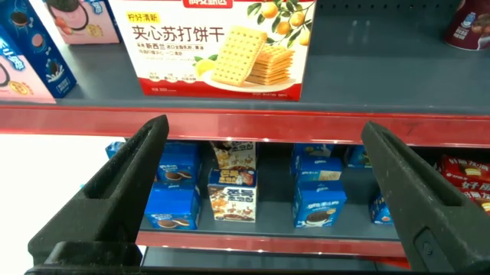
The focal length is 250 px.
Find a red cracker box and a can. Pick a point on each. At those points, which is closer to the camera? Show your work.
Red cracker box: at (215, 48), depth ≈ 26.2 cm
Can: at (467, 35), depth ≈ 37.9 cm
Depths: 26.2 < 37.9
Answer: red cracker box
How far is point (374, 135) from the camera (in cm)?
11.4
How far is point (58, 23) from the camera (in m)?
0.404
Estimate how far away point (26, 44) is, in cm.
27.9
